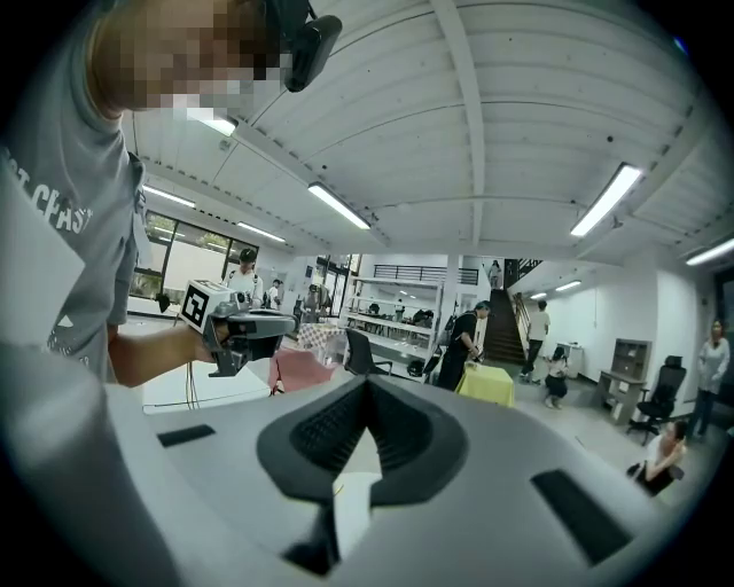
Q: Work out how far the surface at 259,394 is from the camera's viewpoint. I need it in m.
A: The estimated depth of the surface at 259,394 from the camera is 0.721 m.
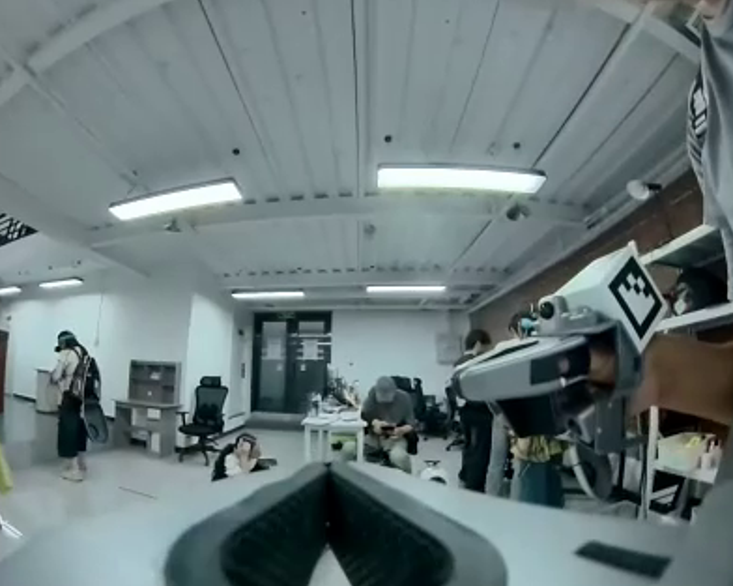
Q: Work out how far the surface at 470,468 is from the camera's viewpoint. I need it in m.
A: The estimated depth of the surface at 470,468 from the camera is 2.324 m.
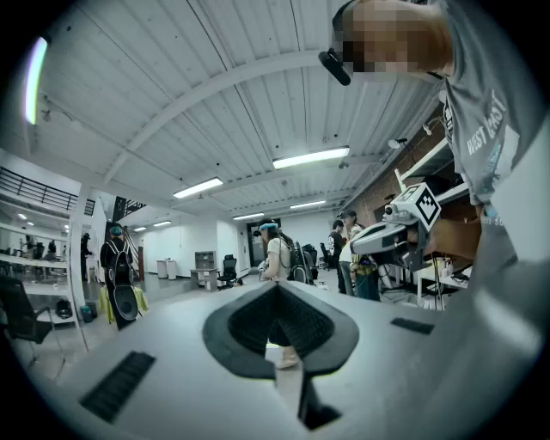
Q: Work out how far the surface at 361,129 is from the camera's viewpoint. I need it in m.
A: The estimated depth of the surface at 361,129 from the camera is 1.722 m.
